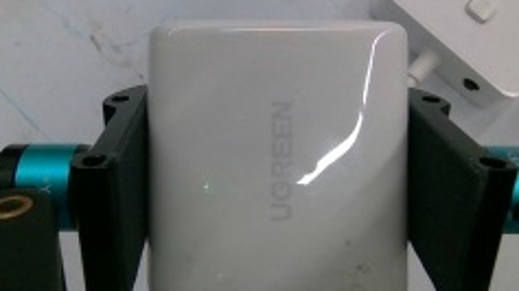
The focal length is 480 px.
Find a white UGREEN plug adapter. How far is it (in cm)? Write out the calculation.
Pixel: (277, 106)
Endpoints: (152, 163), (406, 163)
Size in the image = 406 - 152 = 254 px
True size ≈ 4.9 cm
Distance = focal length × true size / size in the image = 480 × 4.9 / 254 = 9.3 cm
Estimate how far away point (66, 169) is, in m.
0.085
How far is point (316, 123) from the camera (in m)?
0.089
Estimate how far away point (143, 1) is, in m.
0.272
